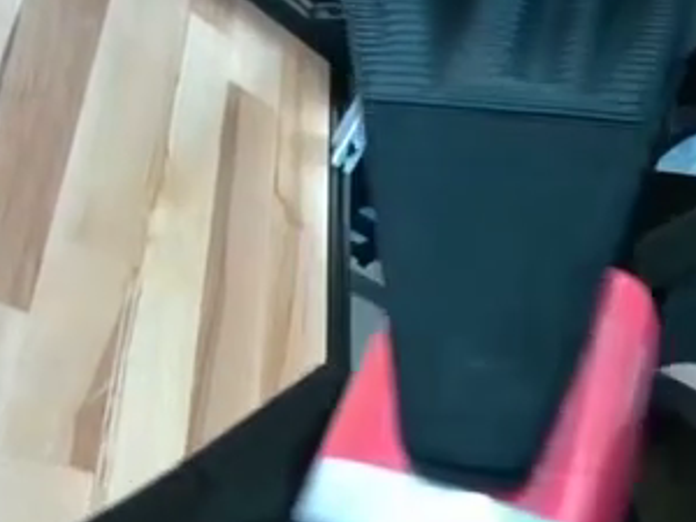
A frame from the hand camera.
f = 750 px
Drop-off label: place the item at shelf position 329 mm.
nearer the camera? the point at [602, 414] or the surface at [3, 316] The point at [602, 414]
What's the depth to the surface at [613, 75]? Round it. 8 cm
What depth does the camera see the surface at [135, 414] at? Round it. 37 cm
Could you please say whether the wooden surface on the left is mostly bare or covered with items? The visible part of the wooden surface is bare.
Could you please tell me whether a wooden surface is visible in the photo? Yes, a wooden surface is visible on the left side of the photo.
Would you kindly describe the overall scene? A dark, ridged gripper part reaches down from the top of the view, in front of a blurry pinkish-red and white object. To the left is a light wooden surface with brown streaks and a black edge, and the area on the right is dark and cluttered.
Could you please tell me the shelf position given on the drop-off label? The shelf position given on the label is 329 mm.
